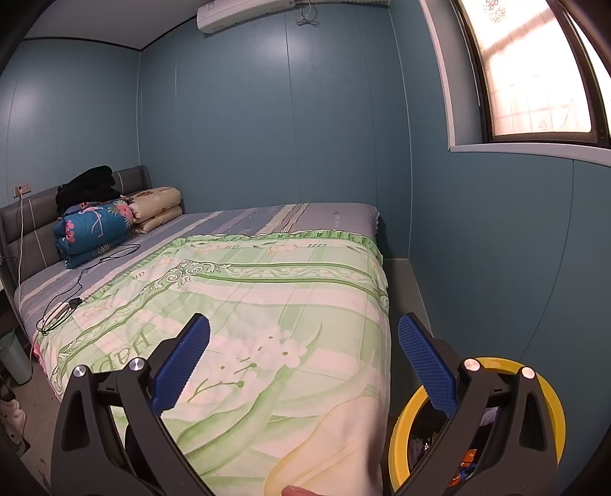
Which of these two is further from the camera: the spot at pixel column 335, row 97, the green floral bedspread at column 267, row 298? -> the spot at pixel column 335, row 97
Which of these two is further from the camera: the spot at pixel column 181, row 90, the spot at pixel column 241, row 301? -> the spot at pixel column 181, row 90
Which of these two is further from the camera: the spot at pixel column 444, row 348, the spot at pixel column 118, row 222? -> the spot at pixel column 118, row 222
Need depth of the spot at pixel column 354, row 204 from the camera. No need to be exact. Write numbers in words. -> one hundred sixty-four centimetres
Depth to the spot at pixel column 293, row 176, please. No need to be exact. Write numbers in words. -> one hundred seventy-eight centimetres
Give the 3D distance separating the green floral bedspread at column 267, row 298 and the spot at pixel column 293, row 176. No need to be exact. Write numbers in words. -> one hundred forty centimetres
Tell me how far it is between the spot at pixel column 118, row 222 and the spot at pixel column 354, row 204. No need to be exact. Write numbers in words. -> one hundred seventy-three centimetres
